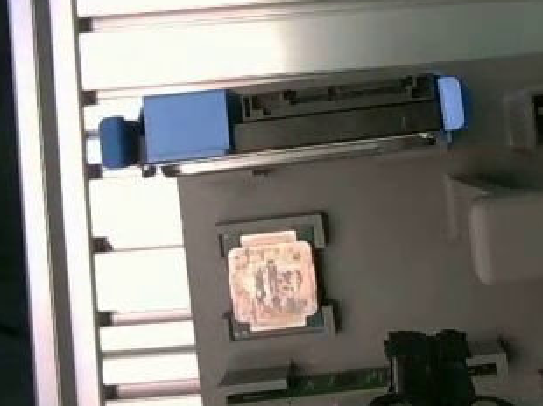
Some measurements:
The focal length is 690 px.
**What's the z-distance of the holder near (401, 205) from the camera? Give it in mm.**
357 millimetres

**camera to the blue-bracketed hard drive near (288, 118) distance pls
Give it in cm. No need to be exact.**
22 centimetres

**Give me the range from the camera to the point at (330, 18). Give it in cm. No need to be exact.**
36 centimetres

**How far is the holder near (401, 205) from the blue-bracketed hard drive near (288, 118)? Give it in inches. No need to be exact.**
6 inches

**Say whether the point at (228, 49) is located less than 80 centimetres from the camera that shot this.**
yes

